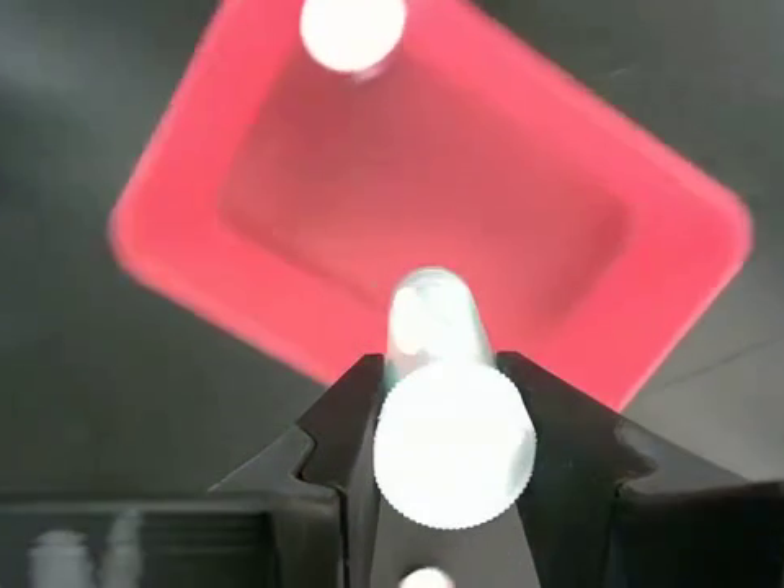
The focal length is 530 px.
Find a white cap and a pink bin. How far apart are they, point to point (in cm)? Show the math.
White cap: pixel (350, 26), depth ≈ 16.6 cm
Pink bin: pixel (325, 180), depth ≈ 24.1 cm
Difference across the image ≈ 3.8 cm
Depth difference = 24.1 − 16.6 = 7.5 cm
Distance = √(difference across the image² + depth difference²) = √(3.8² + 7.5²) = 8.4 cm
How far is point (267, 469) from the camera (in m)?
0.06
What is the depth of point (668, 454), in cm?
6.5
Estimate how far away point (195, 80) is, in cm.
16.6
